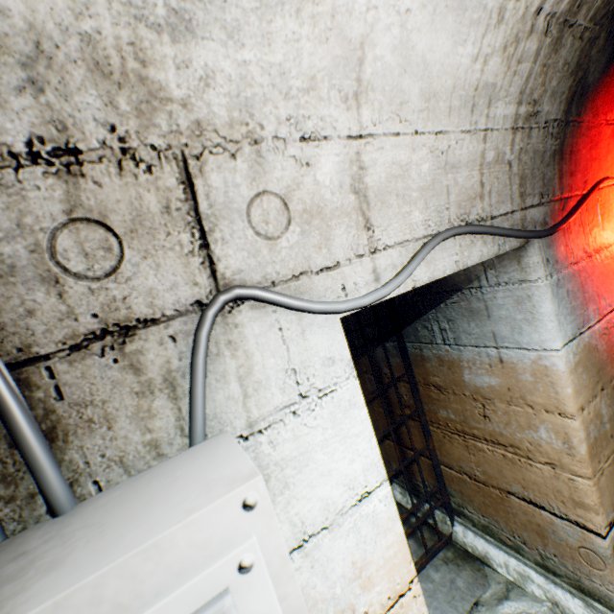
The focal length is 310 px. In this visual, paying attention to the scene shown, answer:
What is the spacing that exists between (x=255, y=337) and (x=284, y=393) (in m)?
0.17

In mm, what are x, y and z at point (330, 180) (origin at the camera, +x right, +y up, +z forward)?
(64, 341, 830)

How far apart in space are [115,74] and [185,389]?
2.01ft

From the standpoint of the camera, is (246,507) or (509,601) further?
(509,601)

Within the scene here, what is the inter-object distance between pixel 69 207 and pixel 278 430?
0.65 metres

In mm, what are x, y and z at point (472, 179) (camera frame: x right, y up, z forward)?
(611, 469, 1134)

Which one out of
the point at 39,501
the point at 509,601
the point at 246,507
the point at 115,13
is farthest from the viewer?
the point at 509,601

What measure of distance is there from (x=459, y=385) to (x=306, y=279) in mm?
1610

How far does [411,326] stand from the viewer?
2.18 metres

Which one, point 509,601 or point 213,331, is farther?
point 509,601

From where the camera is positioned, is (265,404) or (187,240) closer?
(187,240)

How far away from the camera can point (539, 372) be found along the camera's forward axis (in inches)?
59.9

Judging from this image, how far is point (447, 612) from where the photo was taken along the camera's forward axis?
1.93m

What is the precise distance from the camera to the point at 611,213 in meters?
1.76

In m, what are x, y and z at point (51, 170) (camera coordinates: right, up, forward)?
(-0.44, 0.24, 0.53)

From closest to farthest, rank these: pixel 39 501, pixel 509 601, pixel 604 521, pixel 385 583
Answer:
pixel 39 501 → pixel 385 583 → pixel 604 521 → pixel 509 601

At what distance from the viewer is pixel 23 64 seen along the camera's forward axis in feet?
1.55

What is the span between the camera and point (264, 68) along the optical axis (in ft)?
2.13

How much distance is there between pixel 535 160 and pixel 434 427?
5.94 ft

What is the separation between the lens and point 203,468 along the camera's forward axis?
0.55 m

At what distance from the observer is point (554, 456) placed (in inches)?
62.4

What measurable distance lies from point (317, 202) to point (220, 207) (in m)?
0.26

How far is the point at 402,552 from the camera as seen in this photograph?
0.94 m
